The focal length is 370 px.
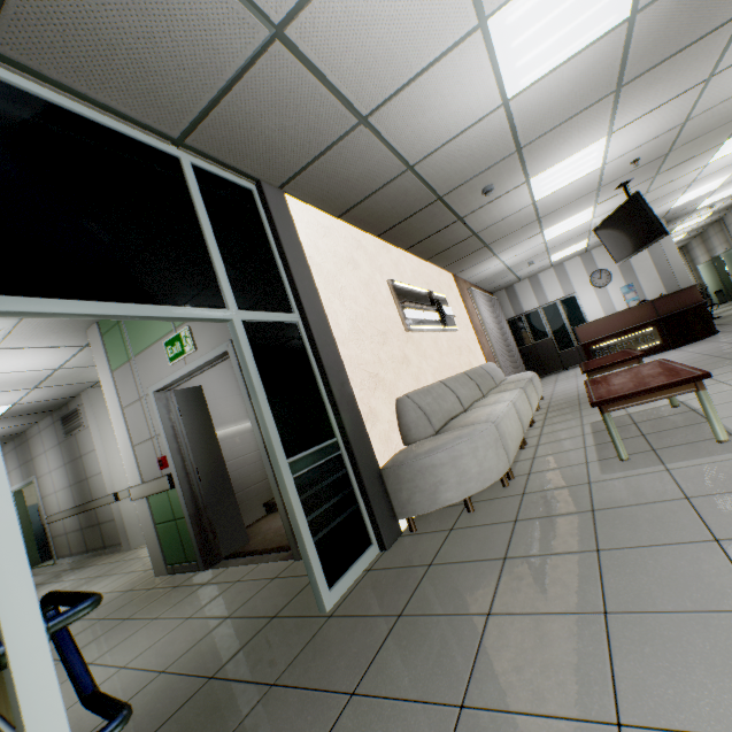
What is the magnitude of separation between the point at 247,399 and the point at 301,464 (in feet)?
4.03

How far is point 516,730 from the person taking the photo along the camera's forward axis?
119 centimetres

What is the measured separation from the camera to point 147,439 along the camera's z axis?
4451 millimetres

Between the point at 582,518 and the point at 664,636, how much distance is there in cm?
106

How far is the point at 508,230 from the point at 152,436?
21.9 ft

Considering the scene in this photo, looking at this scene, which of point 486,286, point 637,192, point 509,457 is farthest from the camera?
point 486,286

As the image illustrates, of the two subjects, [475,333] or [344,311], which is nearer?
[344,311]

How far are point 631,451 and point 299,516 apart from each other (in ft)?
9.33

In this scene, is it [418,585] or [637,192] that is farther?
[637,192]

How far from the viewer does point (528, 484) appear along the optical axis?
3254mm

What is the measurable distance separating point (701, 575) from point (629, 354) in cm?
474

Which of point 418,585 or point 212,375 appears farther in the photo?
point 212,375

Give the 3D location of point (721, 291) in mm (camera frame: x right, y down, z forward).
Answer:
(15830, -3332, 16407)

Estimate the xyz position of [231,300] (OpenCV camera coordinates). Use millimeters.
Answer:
(-931, -454, 2545)

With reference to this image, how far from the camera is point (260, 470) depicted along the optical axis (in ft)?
20.2

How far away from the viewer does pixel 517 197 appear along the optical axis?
18.1 ft

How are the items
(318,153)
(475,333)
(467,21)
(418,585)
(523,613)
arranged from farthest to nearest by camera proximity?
(475,333)
(318,153)
(467,21)
(418,585)
(523,613)

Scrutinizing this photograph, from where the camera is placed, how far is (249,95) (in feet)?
7.89

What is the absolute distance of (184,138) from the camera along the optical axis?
2.56 meters

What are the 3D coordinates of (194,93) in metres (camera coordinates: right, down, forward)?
(-1.06, -1.68, 2.26)

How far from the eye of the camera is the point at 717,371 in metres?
4.83

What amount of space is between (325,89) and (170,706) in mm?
3837

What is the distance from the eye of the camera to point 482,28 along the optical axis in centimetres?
253
